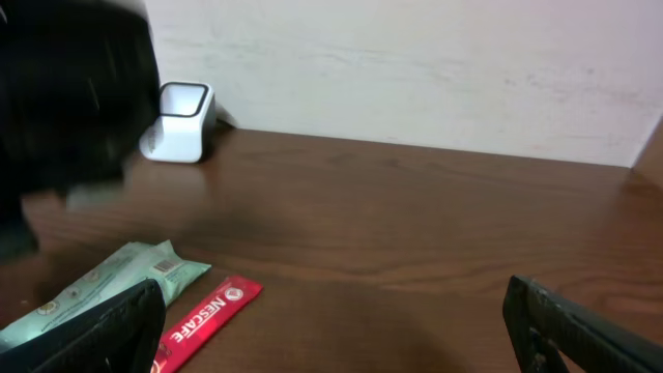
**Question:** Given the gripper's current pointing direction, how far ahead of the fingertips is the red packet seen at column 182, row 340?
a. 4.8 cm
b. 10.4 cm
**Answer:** b. 10.4 cm

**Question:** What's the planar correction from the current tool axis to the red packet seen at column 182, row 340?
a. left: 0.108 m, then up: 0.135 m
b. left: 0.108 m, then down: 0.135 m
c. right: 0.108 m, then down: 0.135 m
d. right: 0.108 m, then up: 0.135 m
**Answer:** b. left: 0.108 m, then down: 0.135 m

